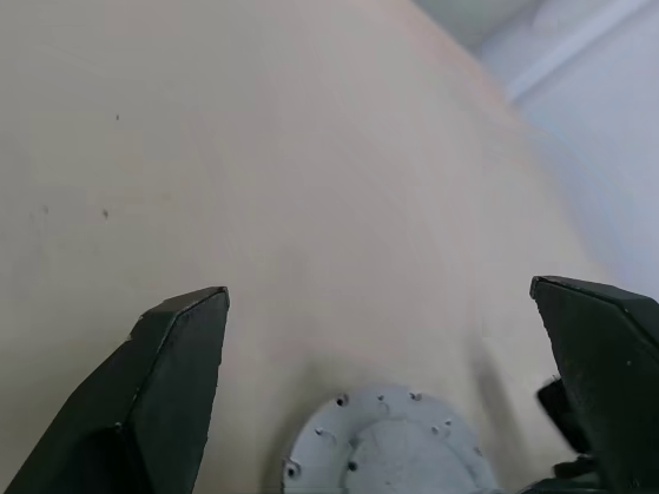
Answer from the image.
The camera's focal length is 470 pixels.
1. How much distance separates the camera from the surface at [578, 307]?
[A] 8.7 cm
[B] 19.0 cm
[A] 8.7 cm
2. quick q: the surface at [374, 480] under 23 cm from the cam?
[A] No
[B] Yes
[B] Yes
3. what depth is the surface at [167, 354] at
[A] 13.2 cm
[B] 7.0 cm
[B] 7.0 cm
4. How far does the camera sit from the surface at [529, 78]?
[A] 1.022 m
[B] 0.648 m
[A] 1.022 m
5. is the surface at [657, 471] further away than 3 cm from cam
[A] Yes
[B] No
[A] Yes
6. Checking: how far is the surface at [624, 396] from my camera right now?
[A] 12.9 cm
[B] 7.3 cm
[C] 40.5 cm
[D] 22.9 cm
[B] 7.3 cm
